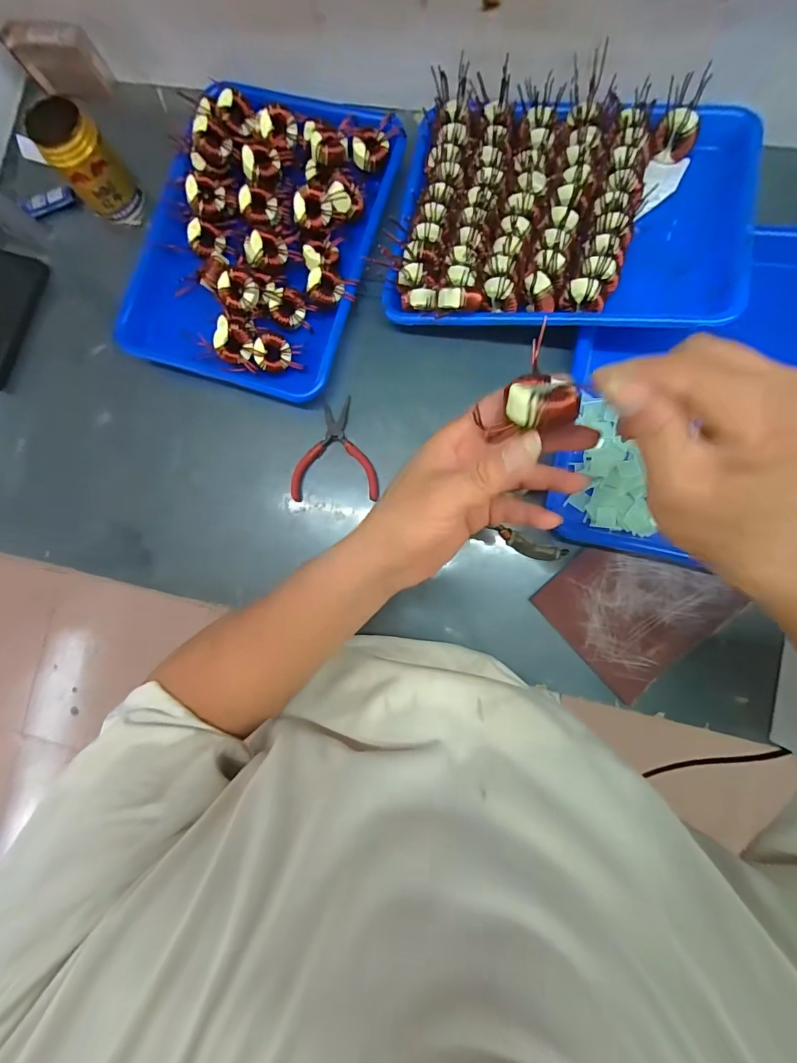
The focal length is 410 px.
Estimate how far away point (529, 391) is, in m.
0.222
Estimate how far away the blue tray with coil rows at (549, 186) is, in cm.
39.2
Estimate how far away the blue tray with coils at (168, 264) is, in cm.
44.0
